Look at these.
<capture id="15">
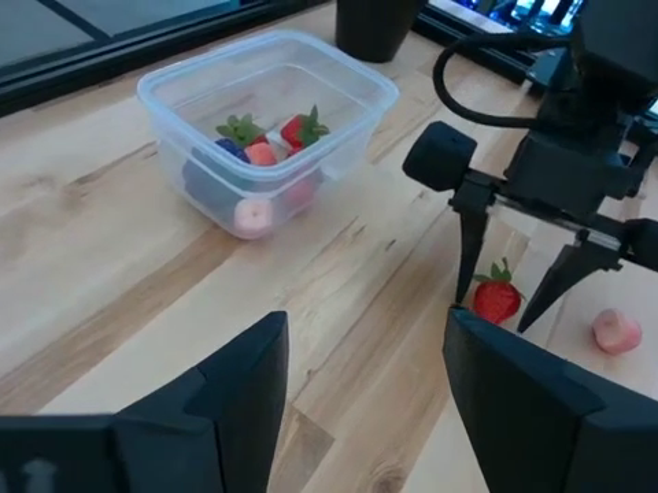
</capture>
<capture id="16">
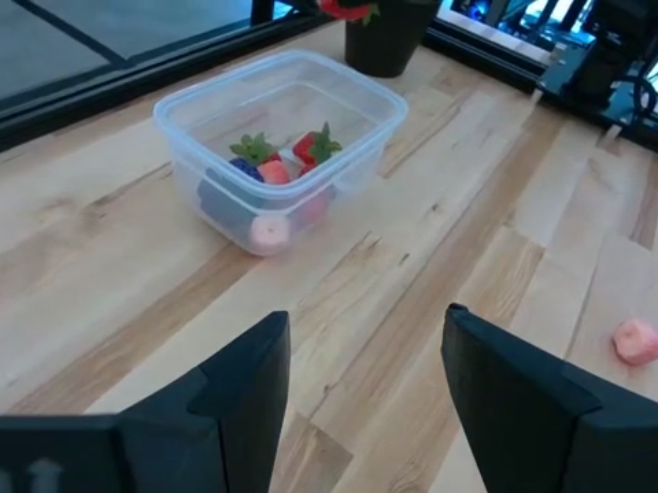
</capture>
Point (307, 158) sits 15.6 inches from the camera.
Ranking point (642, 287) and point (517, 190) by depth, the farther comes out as point (517, 190).
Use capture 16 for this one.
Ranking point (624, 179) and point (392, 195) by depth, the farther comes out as point (624, 179).
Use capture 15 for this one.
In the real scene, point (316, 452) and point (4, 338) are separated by 7.2 inches, point to point.
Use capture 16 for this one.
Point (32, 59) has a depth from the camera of 77.9 inches.
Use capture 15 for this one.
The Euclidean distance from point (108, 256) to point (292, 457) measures 6.8 inches.
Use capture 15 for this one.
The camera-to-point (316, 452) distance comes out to 9.5 inches.
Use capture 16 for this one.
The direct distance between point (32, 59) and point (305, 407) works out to 93.2 inches.
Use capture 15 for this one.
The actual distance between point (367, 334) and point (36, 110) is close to 12.8 inches.
